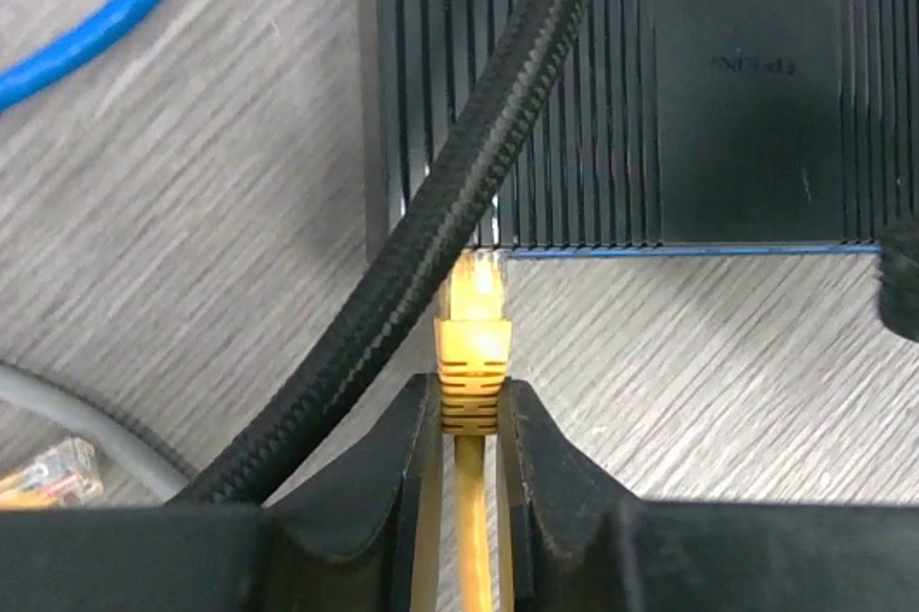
distance from fingertips to the yellow plug located at (475, 331)	2cm
